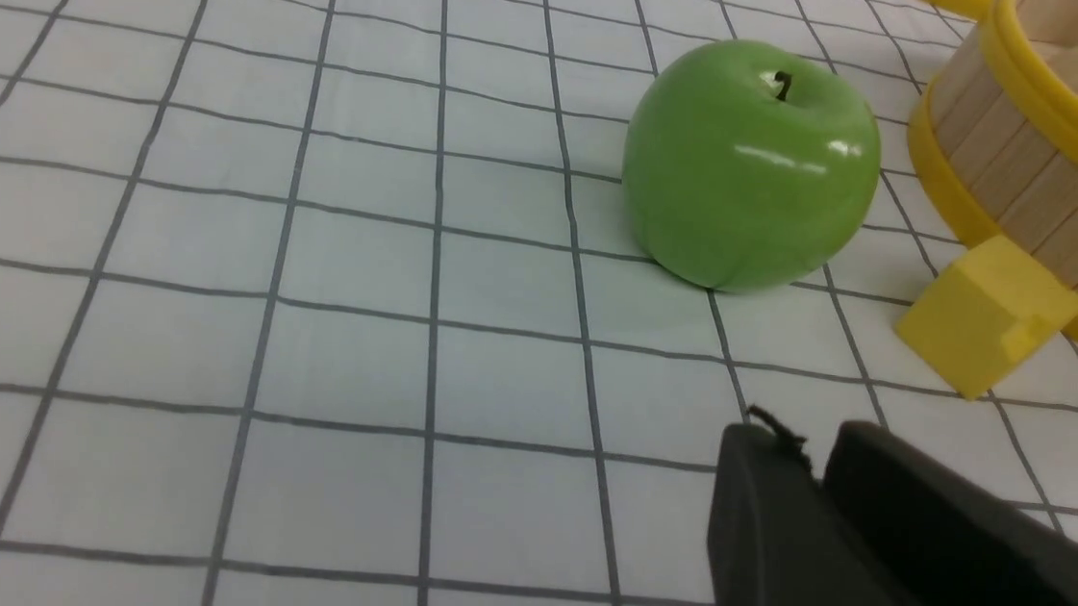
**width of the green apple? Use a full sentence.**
From the image, the width of the green apple is estimated at 0.077 m.

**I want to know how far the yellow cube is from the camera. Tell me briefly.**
The yellow cube is at a depth of 0.274 m.

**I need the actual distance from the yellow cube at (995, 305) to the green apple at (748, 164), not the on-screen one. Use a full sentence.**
The segment joining the yellow cube at (995, 305) and the green apple at (748, 164) has a length of 0.096 m.

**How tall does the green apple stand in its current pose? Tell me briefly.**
As it sits, the green apple is 0.068 m tall.

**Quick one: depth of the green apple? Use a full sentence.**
Along the camera's viewing axis, the green apple is 0.254 m out.

